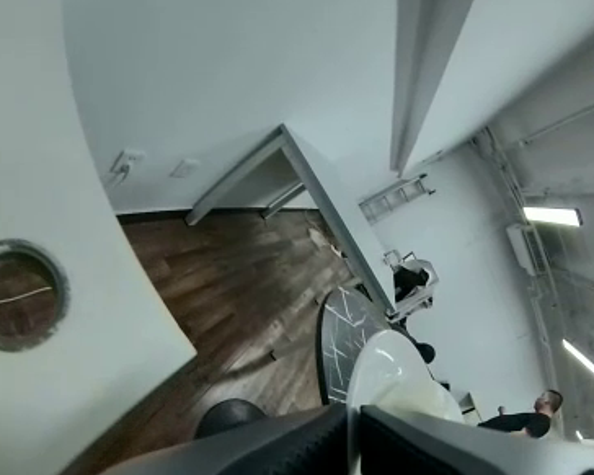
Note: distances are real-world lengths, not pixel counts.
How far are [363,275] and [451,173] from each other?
14.050 feet

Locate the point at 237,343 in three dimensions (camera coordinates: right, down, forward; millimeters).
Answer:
(-321, 526, 1191)

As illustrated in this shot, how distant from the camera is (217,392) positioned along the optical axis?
92.4cm

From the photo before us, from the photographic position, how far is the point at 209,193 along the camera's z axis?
1.344 metres

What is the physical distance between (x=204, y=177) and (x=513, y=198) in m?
4.718

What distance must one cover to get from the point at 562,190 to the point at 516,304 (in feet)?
9.217

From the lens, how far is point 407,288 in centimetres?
280.1

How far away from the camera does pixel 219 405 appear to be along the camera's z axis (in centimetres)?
87.6

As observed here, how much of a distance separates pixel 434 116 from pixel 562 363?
239.06 inches

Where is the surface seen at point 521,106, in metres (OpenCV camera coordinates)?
(2.616, -1.818, 2.195)

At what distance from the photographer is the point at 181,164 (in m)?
0.981

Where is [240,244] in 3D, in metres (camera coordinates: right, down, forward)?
(-0.390, 0.040, 1.743)

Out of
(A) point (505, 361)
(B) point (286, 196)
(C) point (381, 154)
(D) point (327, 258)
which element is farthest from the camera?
(A) point (505, 361)

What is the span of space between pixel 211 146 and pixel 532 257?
4991 mm

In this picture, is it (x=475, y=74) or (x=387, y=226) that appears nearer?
(x=475, y=74)

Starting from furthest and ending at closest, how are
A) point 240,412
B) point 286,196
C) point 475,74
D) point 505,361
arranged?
point 505,361 > point 286,196 > point 475,74 > point 240,412

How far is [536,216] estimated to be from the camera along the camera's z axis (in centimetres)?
249.5

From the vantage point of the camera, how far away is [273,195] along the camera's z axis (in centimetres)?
203.4

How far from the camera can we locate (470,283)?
4110 mm

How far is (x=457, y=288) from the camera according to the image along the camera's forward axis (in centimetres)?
420.8

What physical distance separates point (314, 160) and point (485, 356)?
5.705 m

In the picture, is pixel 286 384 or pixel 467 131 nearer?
pixel 286 384

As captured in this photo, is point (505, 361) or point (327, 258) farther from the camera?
point (505, 361)
